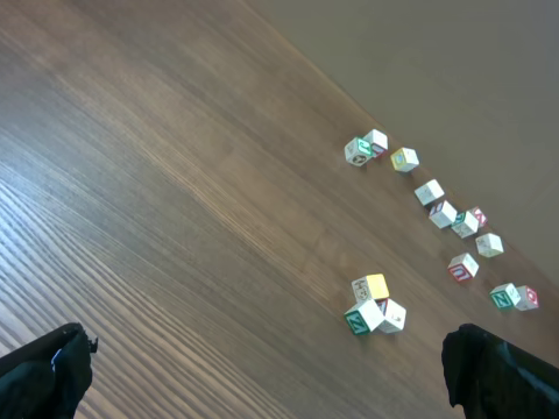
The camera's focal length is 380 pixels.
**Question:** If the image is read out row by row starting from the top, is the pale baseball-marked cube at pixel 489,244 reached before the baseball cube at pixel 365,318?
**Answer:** Yes.

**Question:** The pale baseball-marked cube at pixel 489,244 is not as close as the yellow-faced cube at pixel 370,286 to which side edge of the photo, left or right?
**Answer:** Left.

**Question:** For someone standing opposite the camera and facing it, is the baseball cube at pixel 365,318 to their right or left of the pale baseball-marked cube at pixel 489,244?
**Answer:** Right.

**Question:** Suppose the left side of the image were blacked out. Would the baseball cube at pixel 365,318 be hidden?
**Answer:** No.

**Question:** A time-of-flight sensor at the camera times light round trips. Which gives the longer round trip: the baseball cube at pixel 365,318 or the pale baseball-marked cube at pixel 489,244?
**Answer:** The pale baseball-marked cube.

